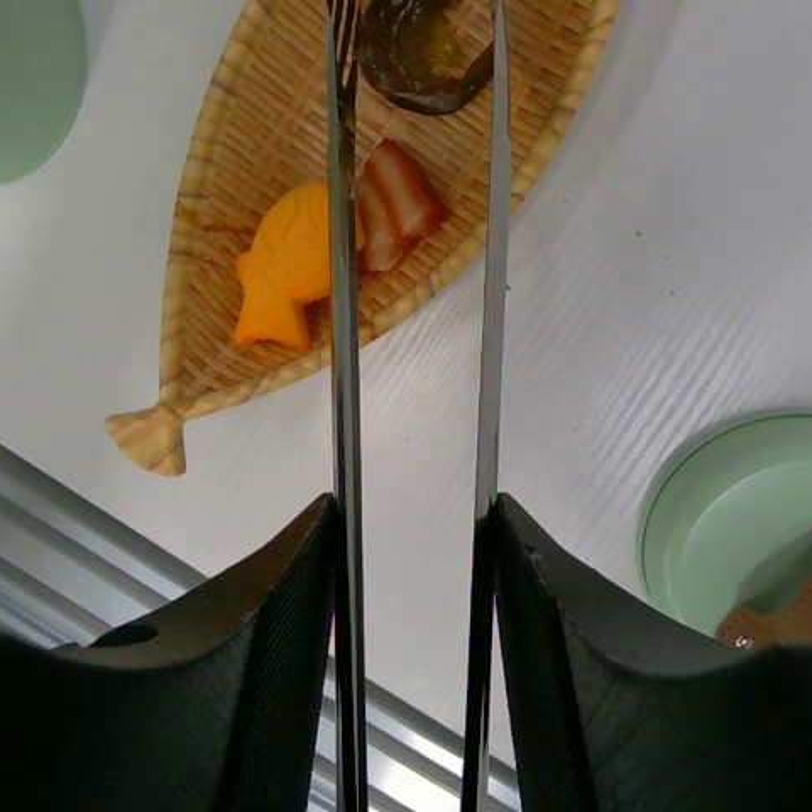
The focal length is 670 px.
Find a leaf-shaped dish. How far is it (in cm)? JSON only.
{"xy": [257, 144], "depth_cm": 22.9}
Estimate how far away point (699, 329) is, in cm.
23.9
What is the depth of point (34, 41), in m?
0.228
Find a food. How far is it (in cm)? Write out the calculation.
Location: (408, 49)
Edge pixels: (359, 57), (491, 57)
Size in pixels = 491 − 359 = 132 px
Physical size ≈ 4.5 cm
Distance from the camera = focal length × physical size ÷ size in pixels = 670 × 4.5 ÷ 132 = 22.8 cm
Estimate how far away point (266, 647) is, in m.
0.078
